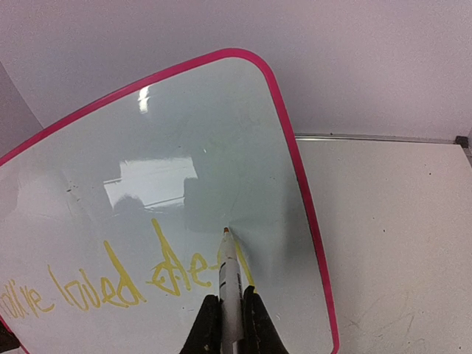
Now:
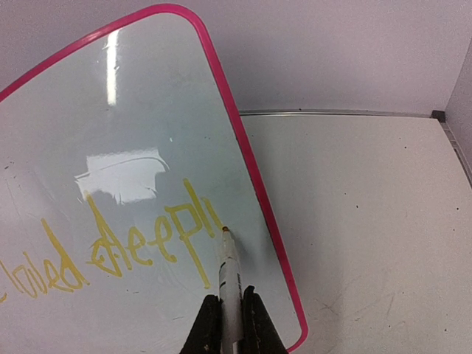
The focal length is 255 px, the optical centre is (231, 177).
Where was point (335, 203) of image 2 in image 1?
[365, 227]
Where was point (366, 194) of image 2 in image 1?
[393, 219]
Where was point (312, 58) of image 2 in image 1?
[346, 85]
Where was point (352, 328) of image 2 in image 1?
[376, 344]
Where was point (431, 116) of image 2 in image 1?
[454, 142]
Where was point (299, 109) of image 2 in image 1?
[331, 133]
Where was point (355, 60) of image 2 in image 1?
[386, 88]
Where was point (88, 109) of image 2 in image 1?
[160, 144]
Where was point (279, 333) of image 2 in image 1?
[313, 347]
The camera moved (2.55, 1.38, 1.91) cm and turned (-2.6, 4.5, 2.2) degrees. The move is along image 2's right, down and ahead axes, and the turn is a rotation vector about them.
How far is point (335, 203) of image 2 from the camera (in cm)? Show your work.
Match in image 1: (365, 227)
Lens distortion: too large to triangulate
Depth by eye: about 30.1 cm
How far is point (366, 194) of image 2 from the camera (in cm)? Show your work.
Match in image 1: (393, 219)
Lens distortion: too large to triangulate
Depth by eye: about 30.0 cm
